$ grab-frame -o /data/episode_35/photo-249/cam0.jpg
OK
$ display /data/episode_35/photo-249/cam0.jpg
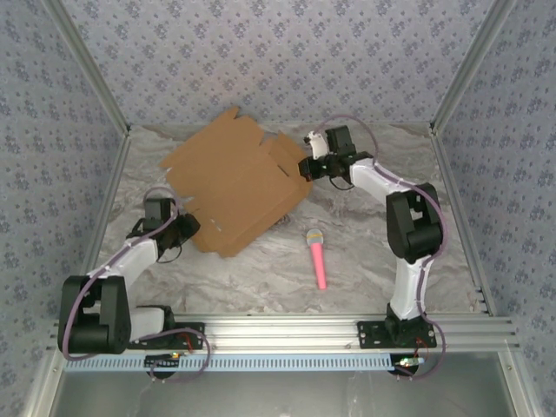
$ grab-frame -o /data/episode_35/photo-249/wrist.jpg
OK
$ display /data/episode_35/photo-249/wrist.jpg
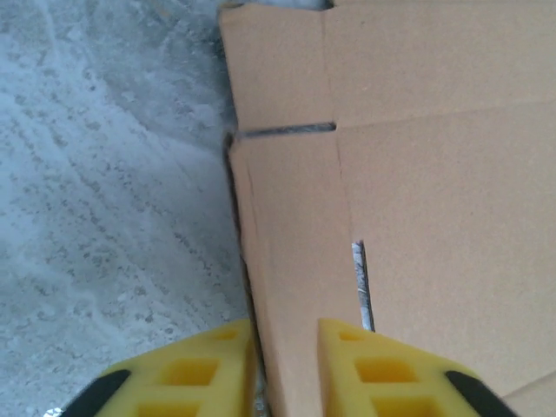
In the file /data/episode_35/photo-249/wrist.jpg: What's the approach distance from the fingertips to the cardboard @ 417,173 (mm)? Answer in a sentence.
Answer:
The along-axis distance from the fingertips to the cardboard @ 417,173 works out to 99 mm.
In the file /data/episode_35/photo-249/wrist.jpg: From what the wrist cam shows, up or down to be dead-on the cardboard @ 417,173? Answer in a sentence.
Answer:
Pointing the TCP at the cardboard @ 417,173 means moving it in the image up.
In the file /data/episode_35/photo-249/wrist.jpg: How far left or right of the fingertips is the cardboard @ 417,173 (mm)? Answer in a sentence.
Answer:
Measured left/right from the fingertips, the cardboard @ 417,173 sits 68 mm right.
